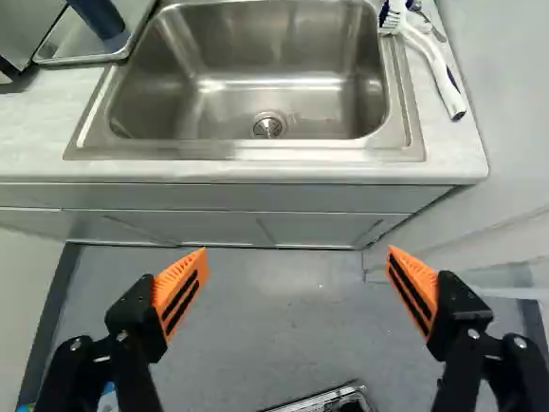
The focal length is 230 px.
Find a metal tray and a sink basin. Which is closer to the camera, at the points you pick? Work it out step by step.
Metal tray: at (70, 44), depth: about 51.4 cm
Sink basin: at (251, 77), depth: about 70.5 cm
Depths: 51.4 < 70.5
Closer to the camera: metal tray
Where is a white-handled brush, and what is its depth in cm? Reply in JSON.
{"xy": [393, 16], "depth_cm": 42.5}
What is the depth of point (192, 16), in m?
0.570
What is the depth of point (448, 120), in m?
0.385
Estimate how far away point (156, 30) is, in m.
0.548
